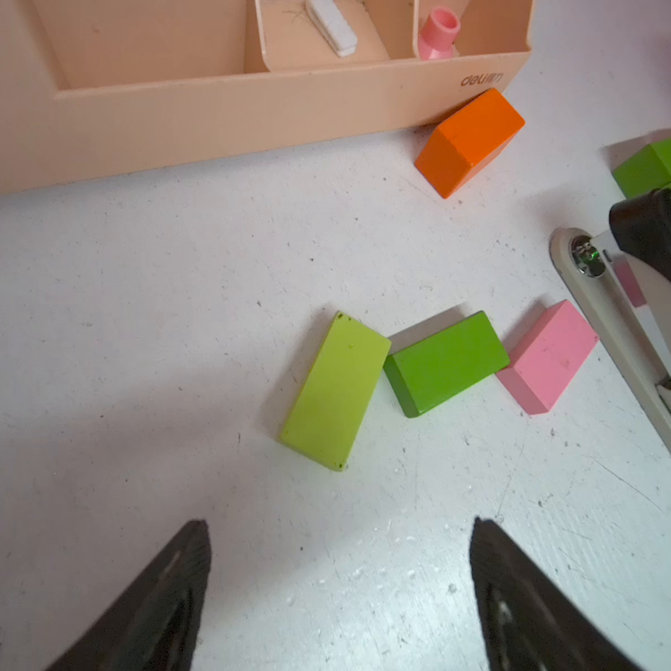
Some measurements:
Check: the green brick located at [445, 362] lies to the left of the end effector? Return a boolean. False
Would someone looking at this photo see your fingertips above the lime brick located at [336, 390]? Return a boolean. False.
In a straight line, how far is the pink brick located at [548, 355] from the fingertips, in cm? Close to 15.4cm.
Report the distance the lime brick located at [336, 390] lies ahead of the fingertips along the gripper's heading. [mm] 70mm more.
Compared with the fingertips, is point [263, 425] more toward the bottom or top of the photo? Point [263, 425] is nearer the top of the photo than the fingertips.
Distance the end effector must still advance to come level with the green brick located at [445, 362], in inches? Something like 3.5in.
